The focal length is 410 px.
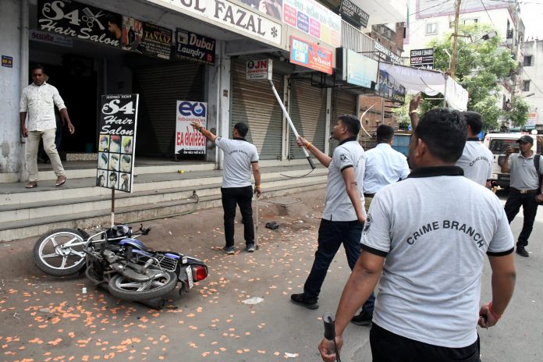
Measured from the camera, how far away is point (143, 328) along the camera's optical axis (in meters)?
3.79

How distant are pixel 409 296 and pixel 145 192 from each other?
668 cm

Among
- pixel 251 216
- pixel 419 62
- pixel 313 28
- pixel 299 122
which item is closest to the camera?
pixel 251 216

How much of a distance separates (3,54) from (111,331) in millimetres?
5391

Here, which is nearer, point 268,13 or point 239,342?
point 239,342

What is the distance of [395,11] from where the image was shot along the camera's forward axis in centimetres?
1941

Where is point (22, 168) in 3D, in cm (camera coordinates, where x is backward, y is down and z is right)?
(-702, -21, -430)

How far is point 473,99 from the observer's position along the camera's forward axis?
2394cm

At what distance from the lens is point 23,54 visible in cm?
689

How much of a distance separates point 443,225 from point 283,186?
9580 millimetres

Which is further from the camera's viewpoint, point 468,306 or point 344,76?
point 344,76

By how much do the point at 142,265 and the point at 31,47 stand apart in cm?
947

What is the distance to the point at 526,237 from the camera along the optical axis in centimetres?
698

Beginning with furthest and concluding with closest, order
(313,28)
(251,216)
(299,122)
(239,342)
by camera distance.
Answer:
1. (299,122)
2. (313,28)
3. (251,216)
4. (239,342)

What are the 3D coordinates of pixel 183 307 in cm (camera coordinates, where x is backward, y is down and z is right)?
(-430, 134, -93)

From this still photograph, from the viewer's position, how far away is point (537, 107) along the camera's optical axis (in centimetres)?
4634

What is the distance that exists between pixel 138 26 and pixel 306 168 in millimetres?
7095

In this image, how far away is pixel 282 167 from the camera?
44.1 feet

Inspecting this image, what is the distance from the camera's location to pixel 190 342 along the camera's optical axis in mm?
3584

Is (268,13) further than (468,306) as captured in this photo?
Yes

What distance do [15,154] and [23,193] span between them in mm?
1349

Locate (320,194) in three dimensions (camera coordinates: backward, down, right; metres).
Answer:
(-11.88, 0.40, 1.42)

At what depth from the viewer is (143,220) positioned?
22.8 feet
